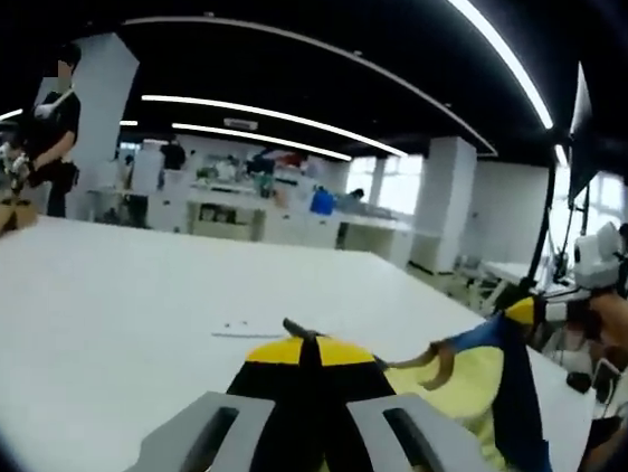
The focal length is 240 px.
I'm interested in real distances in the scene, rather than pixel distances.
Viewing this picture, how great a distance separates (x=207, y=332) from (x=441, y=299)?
2.291ft

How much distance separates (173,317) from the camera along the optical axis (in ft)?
1.182

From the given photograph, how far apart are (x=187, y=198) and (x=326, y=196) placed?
56.86 inches

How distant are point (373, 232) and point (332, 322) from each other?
9.127 feet

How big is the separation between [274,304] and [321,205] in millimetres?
2122

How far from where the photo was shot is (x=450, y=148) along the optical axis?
11.215ft

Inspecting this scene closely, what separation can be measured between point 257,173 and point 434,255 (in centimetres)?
408.6

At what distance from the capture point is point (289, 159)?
531.0 centimetres

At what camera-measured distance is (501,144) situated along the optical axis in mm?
3074

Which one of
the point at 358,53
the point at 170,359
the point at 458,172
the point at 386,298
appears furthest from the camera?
the point at 458,172

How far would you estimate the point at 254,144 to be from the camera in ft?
17.643

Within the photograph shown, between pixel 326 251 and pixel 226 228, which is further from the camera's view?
pixel 226 228

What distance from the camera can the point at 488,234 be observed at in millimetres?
3463

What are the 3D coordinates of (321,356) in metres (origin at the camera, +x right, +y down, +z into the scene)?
(0.003, 0.053, 0.095)

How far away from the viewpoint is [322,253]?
100.2 cm

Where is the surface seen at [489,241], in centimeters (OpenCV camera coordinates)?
(317.8, 8.2, 342.0)

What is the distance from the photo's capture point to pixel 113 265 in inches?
17.72

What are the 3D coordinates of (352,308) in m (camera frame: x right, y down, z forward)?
(0.094, 0.173, 0.550)

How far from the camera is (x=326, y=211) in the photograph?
256.0 cm

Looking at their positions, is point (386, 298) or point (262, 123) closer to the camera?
point (386, 298)

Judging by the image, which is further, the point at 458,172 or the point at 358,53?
the point at 458,172

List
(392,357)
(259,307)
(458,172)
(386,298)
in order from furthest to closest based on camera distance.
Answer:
1. (458,172)
2. (386,298)
3. (259,307)
4. (392,357)

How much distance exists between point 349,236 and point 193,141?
4.326m
